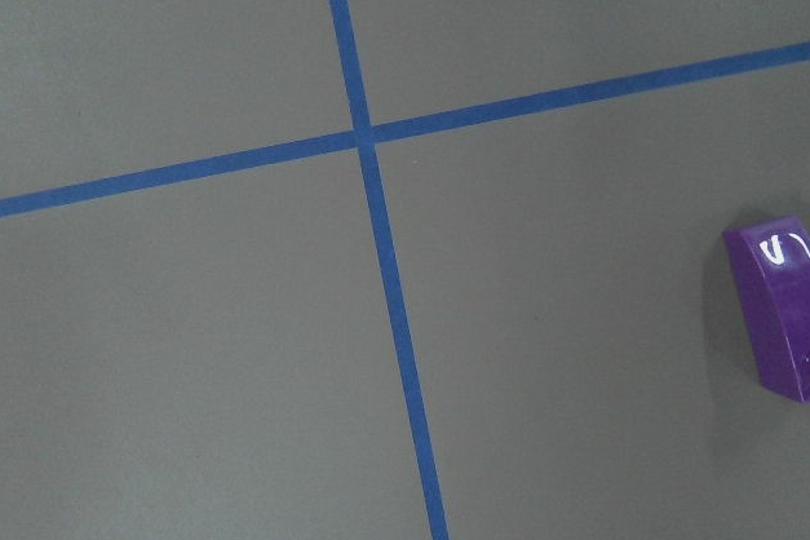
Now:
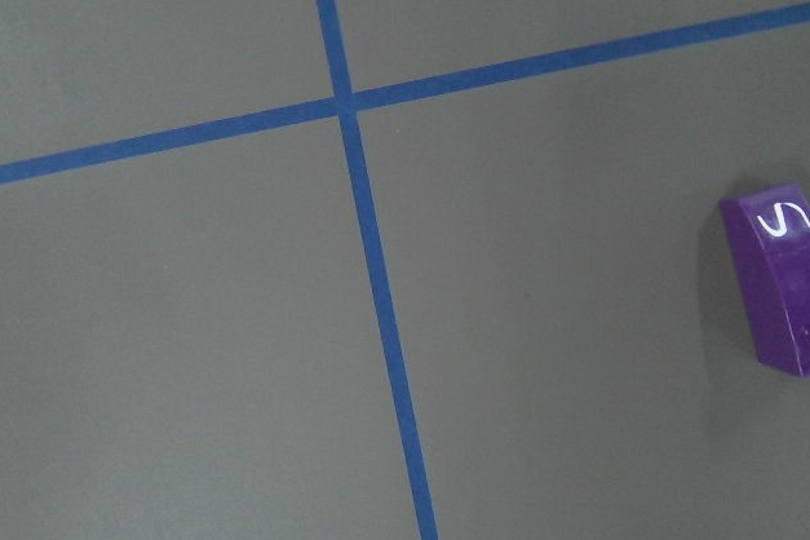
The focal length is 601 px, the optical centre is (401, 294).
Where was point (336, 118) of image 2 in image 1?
[355, 150]
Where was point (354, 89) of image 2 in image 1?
[373, 123]
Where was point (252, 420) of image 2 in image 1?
[273, 436]
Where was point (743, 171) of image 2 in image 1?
[746, 202]
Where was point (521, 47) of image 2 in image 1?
[533, 83]
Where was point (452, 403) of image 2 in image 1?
[465, 422]
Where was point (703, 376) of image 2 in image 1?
[707, 399]
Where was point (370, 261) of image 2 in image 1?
[387, 286]
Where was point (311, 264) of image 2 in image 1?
[331, 288]
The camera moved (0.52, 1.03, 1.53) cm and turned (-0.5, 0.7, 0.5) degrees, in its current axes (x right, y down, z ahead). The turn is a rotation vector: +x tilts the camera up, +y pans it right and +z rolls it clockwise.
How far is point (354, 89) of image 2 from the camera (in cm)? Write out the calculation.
In image 1: (373, 123)
Lens distortion: small
Without the rotation = (373, 123) rotated by (0.5, -0.7, -0.5) degrees = (364, 117)
Parallax in y = 117 - 89 = 28 px
Pixels from centre = 117 - 294 = -177 px
Depth = (focal length * move down - pixels from centre * move ahead) / parallax = (601 * 1.03 - (-177) * 1.53) / 28 = (619.03 - (-270.81)) / 28 = 889.84 / 28 = 31.8 cm
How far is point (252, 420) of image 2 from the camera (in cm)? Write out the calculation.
In image 1: (273, 436)
Lens distortion: small
Without the rotation = (273, 436) rotated by (0.5, -0.7, -0.5) degrees = (267, 432)
Parallax in x = 267 - 252 = 15 px
Pixels from centre = 267 - 401 = -134 px
Depth = (focal length * move right - pixels from centre * move ahead) / parallax = (601 * 0.52 - (-134) * 1.53) / 15 = (312.52 - (-205.02)) / 15 = 517.54 / 15 = 34.5 cm
